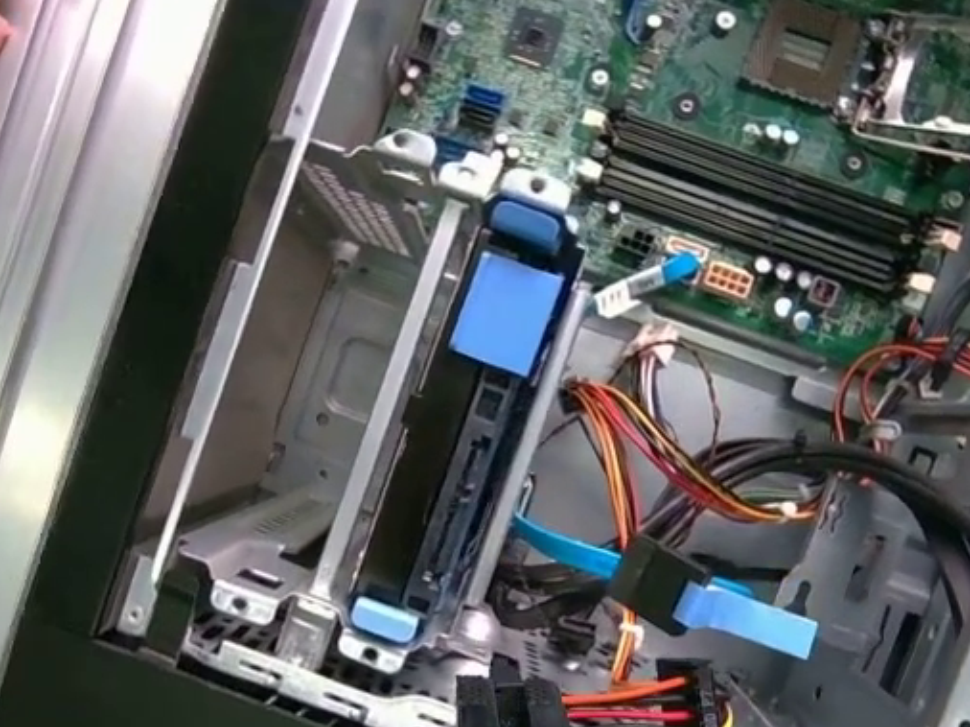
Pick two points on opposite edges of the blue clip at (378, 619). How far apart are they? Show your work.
Real size ≈ 1.7 cm
Opposite edges: (351, 612), (418, 631)
Apparent size = √((418 - 351)² + (631 - 612)²) = 70 px
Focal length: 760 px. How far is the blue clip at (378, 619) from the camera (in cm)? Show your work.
Distance = focal length · real size / apparent size = 760 · 1.7 / 70 = 18.5 cm
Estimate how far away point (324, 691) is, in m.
0.182
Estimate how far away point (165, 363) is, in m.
0.177
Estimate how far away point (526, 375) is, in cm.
18.9
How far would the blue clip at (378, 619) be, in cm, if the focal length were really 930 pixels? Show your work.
Distance = focal length · real size / apparent size = 930 · 1.7 / 70 = 22.6 cm
